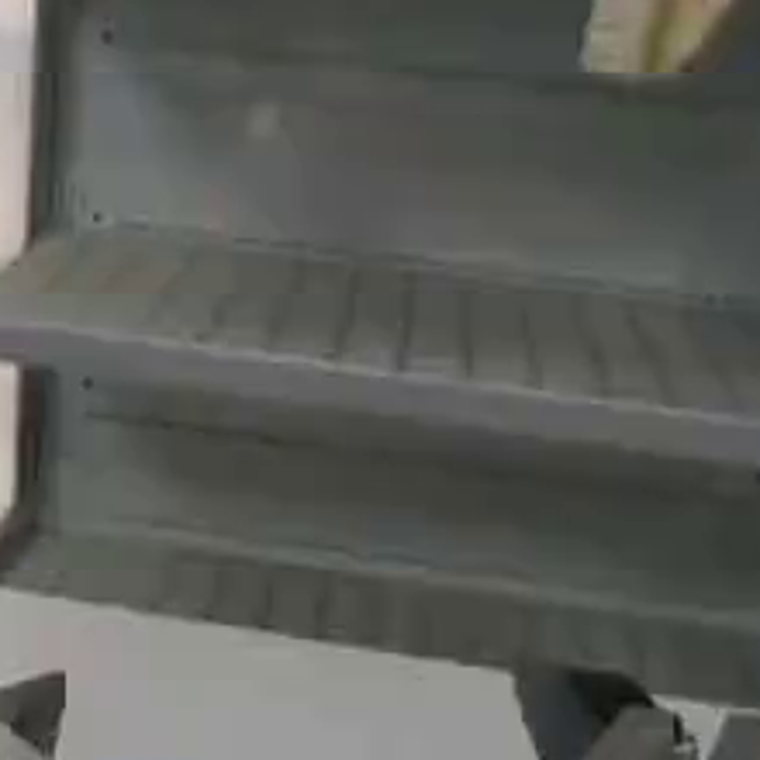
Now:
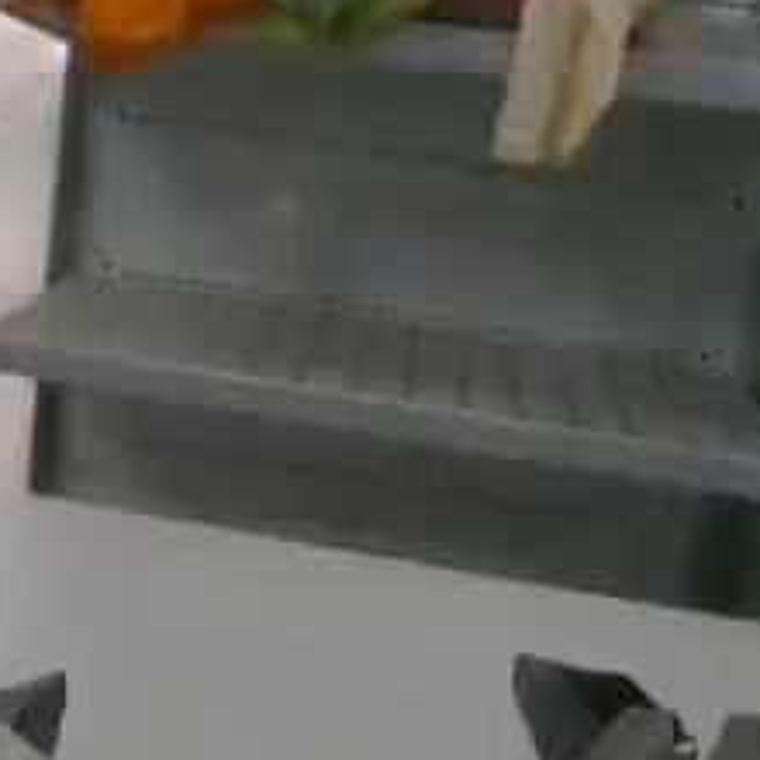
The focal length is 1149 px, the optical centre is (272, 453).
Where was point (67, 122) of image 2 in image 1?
[42, 49]
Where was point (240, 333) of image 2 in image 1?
[259, 296]
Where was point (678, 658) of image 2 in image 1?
out of view
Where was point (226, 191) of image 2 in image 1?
[234, 125]
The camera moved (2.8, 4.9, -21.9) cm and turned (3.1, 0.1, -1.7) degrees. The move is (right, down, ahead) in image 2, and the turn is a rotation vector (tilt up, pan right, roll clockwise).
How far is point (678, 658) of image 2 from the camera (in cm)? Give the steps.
Match in image 1: out of view, so can't triangulate
Depth by eye: about 57.0 cm
